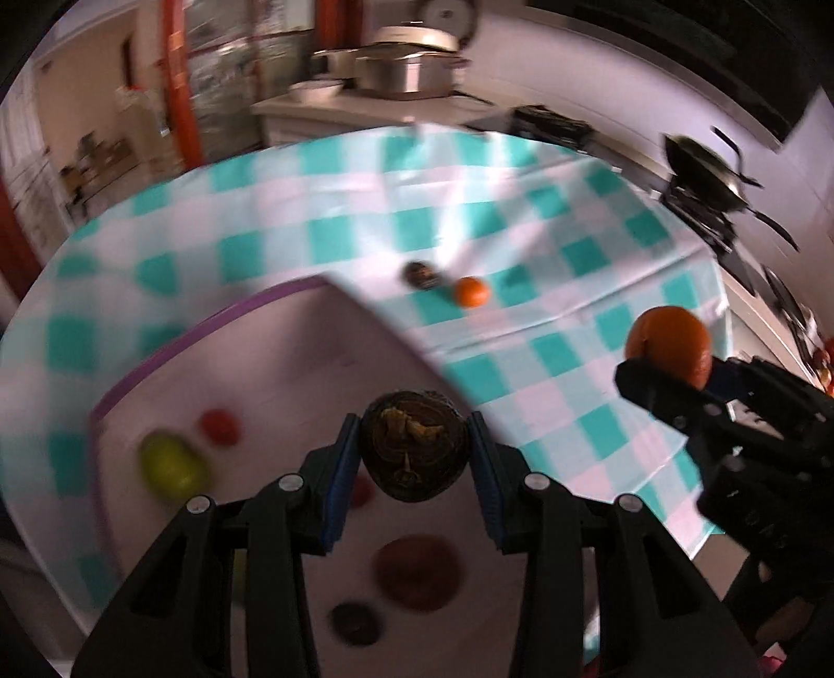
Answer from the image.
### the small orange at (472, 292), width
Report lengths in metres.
Approx. 0.048 metres.

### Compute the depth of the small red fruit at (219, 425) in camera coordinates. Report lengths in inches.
Approx. 9.7 inches.

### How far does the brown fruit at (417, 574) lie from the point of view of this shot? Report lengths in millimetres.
Approx. 174 millimetres.

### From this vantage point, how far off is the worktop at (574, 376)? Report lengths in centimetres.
Approx. 35.0 centimetres.

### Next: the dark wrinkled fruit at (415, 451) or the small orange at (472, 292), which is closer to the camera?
The dark wrinkled fruit.

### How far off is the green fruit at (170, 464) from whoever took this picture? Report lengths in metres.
Approx. 0.189 metres.

